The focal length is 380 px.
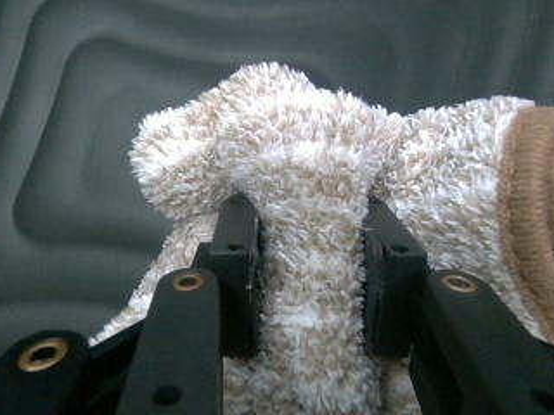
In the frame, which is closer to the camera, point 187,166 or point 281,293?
point 281,293

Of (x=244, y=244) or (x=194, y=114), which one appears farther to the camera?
(x=194, y=114)

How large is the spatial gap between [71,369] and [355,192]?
0.232ft

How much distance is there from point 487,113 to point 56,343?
12.1 centimetres

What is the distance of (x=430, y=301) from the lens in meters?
0.072

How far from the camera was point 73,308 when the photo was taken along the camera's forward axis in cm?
24.2

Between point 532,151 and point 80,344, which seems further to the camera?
point 532,151

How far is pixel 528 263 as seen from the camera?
97 mm

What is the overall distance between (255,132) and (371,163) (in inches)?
1.33

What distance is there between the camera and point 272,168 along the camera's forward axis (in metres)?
0.095

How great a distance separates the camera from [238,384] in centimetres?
8.4

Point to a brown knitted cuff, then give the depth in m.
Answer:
(546, 218), 0.098 m

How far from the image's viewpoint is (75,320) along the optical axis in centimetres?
23.7

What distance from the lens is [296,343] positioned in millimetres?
85

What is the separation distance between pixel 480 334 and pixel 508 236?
4.7cm

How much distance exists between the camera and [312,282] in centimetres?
8.9

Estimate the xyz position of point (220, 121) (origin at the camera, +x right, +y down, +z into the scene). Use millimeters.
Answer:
(-17, -26, 114)

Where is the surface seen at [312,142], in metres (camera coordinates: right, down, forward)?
(0.009, -0.016, 0.096)
